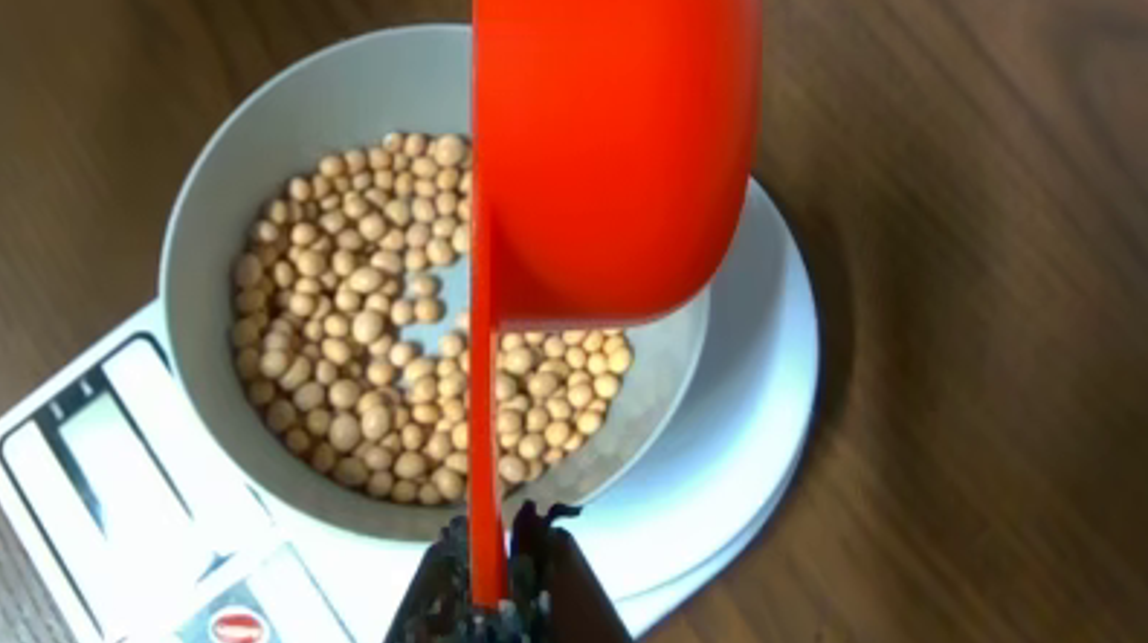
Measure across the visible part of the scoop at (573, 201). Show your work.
Actual size ≈ 2.8 cm
Edges: (474, 201), (741, 203)
Size in pixels = √((741 − 474)² + (203 − 201)²) = 267 px
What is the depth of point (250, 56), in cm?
31.8
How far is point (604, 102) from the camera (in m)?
0.089
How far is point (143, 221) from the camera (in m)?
0.301
